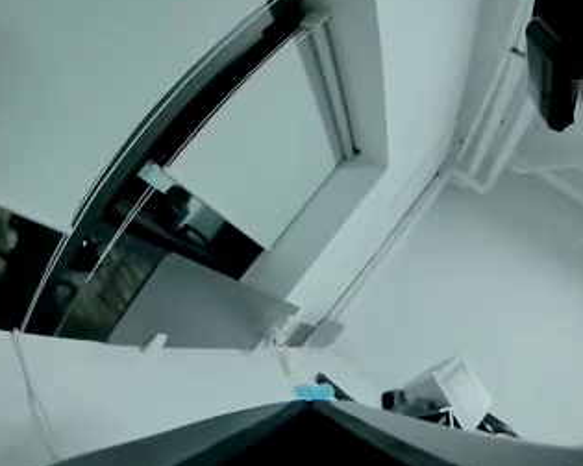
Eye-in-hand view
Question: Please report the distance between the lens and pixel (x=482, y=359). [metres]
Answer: 1.832 m

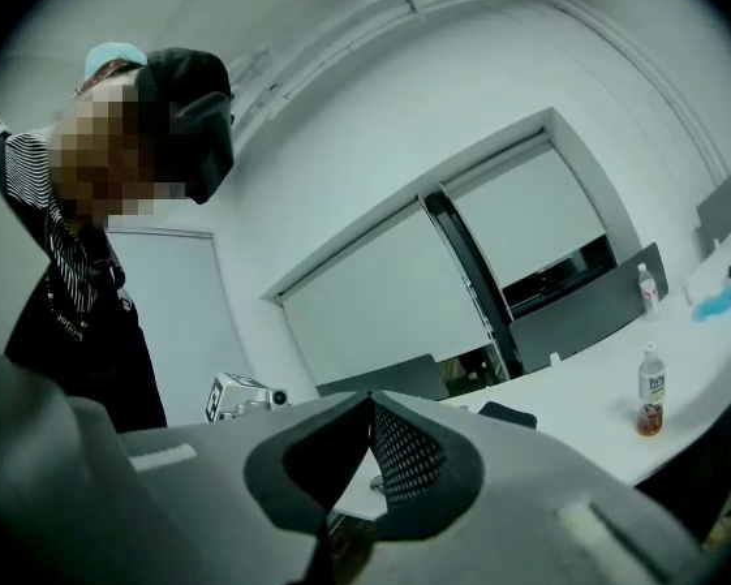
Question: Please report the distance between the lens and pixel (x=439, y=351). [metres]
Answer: 0.958 m

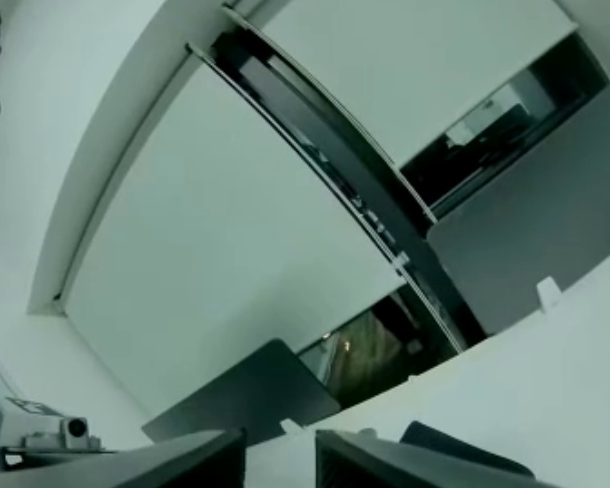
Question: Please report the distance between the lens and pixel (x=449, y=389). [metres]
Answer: 0.411 m

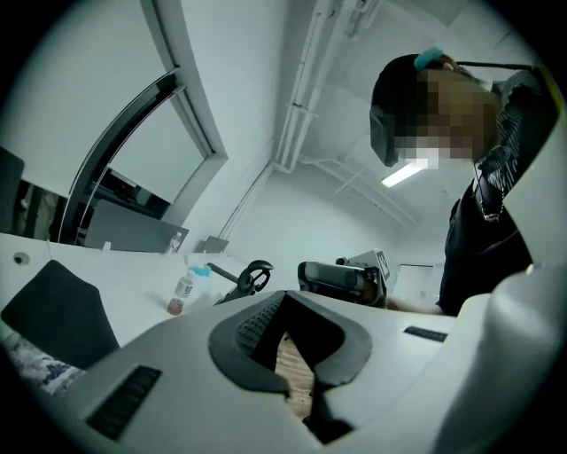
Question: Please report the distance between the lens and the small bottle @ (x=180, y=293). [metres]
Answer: 0.430 m

